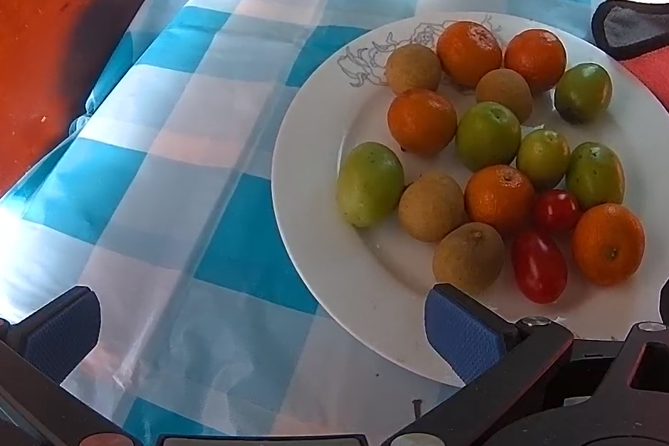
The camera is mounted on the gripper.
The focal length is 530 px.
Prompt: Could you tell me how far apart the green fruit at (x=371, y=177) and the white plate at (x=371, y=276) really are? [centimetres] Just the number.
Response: 4

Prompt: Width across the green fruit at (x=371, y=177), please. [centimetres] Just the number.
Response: 3

